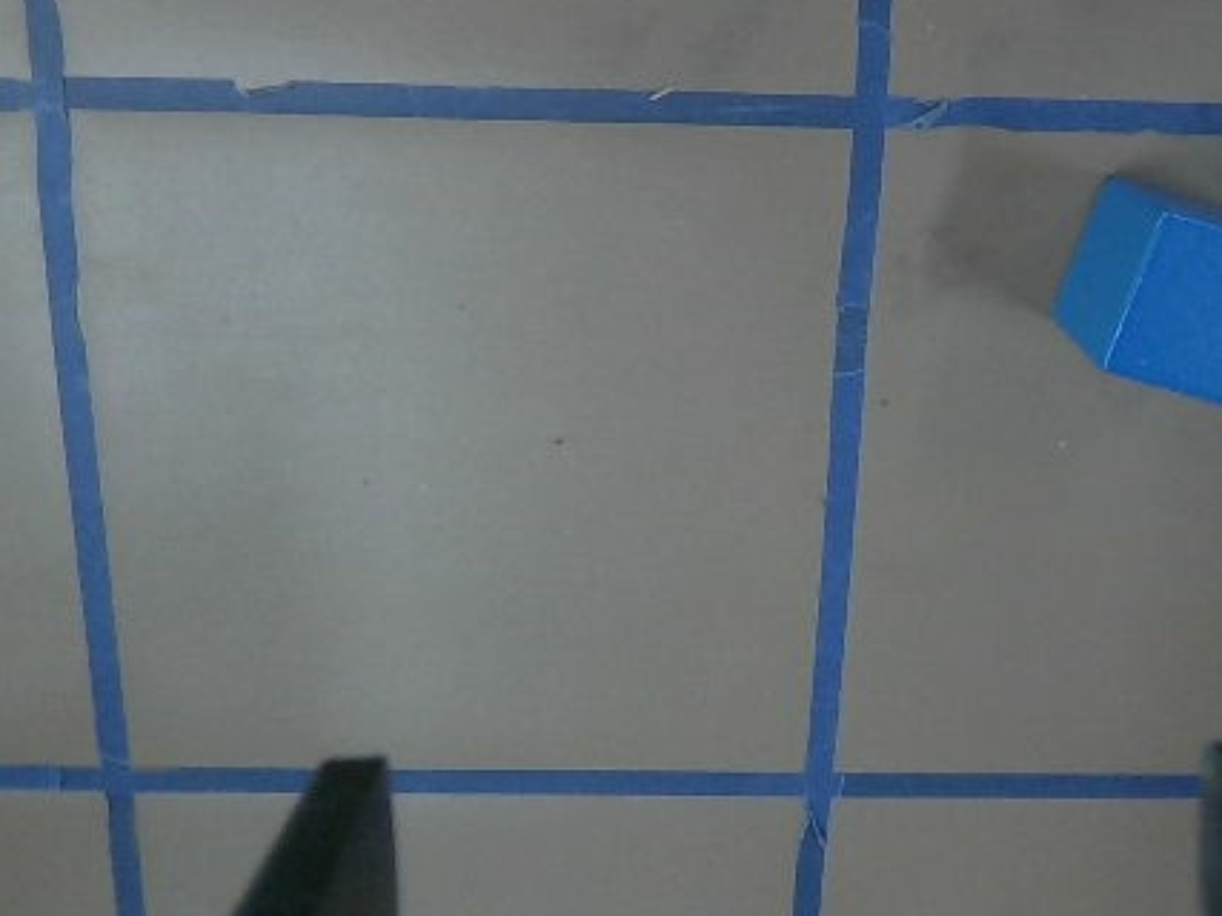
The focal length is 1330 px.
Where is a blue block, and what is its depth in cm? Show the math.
Position in the image: (1183, 299)
Edges: (1148, 383), (1217, 210)
Size in the image = √((1217 - 1148)² + (383 - 210)²) = 186 px
Physical size ≈ 5.2 cm
Depth = focal length · physical size / size in the image = 1330 · 5.2 / 186 = 37.2 cm
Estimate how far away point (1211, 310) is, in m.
0.371
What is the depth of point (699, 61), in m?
0.399
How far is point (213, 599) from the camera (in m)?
0.445
